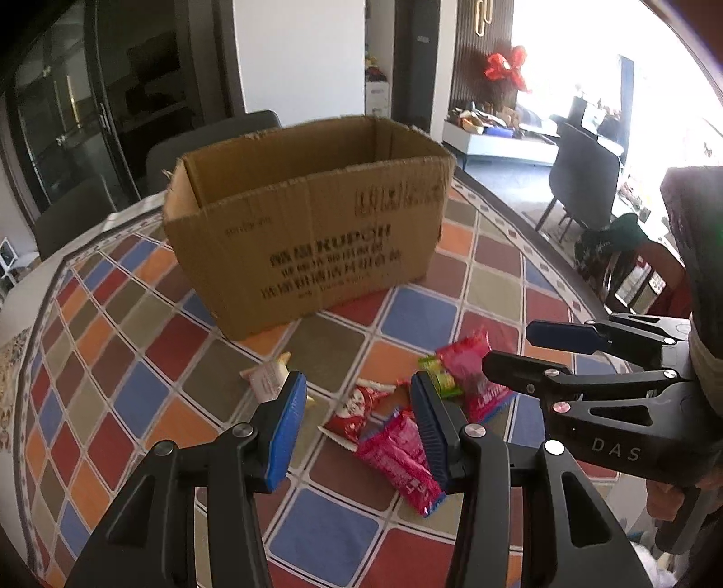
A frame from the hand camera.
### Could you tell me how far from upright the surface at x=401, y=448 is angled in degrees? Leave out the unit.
82

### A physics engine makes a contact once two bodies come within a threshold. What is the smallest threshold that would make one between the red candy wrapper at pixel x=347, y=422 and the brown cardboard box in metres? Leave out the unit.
0.08

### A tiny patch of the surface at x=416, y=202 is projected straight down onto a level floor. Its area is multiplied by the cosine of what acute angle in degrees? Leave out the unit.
88

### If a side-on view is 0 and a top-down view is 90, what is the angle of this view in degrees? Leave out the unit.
50

